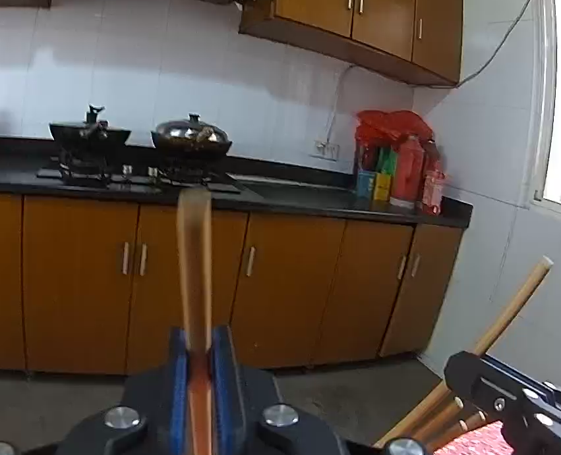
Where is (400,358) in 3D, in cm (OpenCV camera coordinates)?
(66.9, 68.7, 204.5)

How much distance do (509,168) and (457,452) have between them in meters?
1.540

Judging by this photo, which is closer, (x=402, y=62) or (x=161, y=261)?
(x=161, y=261)

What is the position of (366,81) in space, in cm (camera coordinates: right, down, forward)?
(49.4, -78.6, 208.1)

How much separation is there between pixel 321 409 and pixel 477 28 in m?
1.977

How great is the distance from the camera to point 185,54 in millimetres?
1664

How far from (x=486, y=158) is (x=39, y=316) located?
2.023m

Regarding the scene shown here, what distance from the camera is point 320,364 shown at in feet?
5.686

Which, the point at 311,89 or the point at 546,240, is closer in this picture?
the point at 546,240

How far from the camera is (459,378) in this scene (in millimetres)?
159

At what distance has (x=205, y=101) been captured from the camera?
5.758ft

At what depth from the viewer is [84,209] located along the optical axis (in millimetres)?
1135

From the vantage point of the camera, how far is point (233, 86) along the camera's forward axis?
1792 millimetres

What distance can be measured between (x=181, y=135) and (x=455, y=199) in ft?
4.551

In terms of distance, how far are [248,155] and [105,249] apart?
91.4 centimetres

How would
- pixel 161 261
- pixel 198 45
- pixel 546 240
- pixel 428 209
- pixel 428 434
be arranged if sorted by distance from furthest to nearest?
pixel 428 209
pixel 198 45
pixel 546 240
pixel 161 261
pixel 428 434

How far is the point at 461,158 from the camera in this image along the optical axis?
193.0 cm

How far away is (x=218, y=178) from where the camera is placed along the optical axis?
5.383 ft

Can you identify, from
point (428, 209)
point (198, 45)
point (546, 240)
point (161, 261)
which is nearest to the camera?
point (161, 261)

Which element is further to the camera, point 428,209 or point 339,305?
point 428,209

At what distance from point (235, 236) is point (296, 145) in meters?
0.795

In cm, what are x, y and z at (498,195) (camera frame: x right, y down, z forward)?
(104.3, -15.5, 172.3)

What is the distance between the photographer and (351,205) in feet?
5.576
